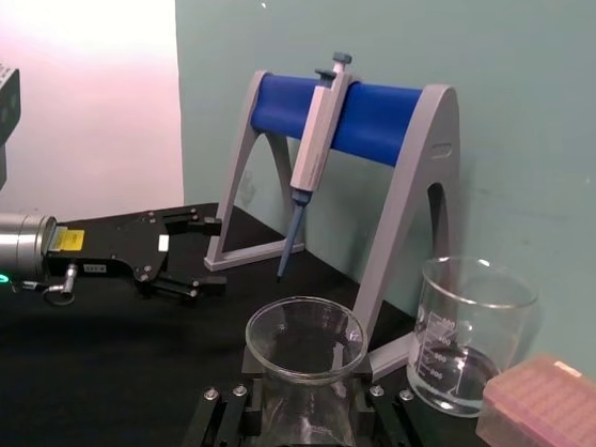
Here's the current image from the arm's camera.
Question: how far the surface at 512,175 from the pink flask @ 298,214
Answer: The camera can't see the pink flask from here.

Question: is there a flask here
(Y/N)
Answer: Y

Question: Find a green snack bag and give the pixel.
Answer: I can't tell, because I don't see any green snack bag.

